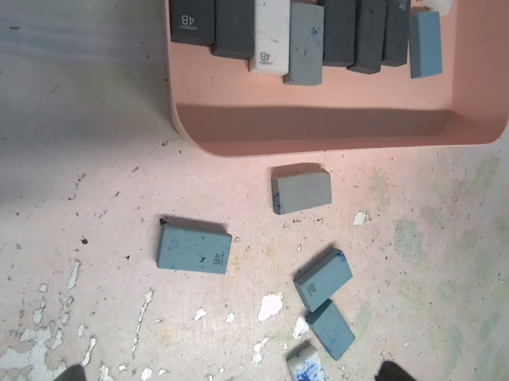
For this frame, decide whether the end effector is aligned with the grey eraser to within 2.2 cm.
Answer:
No.
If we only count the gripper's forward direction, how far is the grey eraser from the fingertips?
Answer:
12.6 cm.
